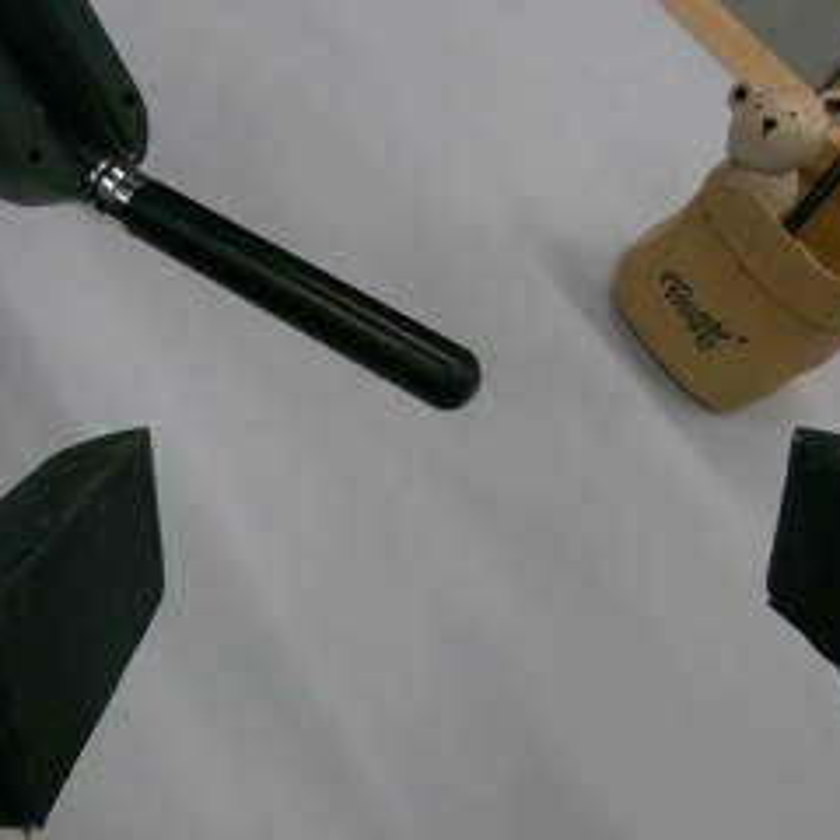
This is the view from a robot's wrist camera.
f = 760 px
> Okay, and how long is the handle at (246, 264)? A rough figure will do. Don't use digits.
Eight centimetres
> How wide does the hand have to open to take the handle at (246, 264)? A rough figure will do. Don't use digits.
One centimetre
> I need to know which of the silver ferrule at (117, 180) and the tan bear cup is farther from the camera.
The tan bear cup
